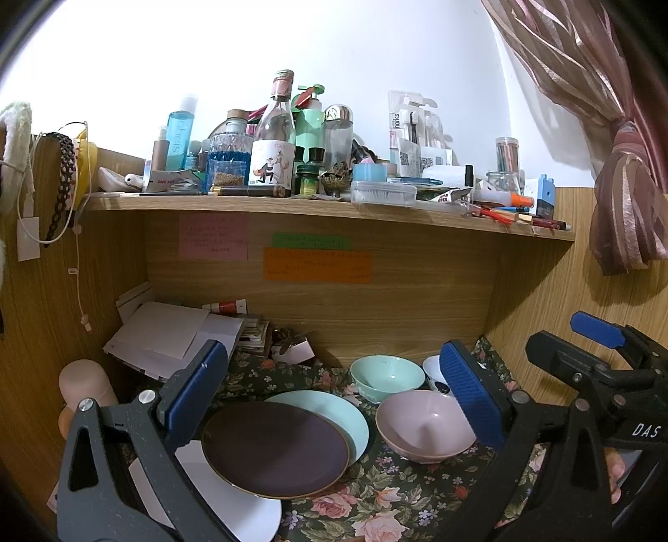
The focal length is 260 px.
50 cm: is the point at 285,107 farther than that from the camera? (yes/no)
no
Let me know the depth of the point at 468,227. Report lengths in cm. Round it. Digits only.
26
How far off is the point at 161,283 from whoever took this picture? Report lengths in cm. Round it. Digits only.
44
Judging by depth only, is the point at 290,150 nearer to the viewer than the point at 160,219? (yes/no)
yes
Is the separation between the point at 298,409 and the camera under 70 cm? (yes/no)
yes
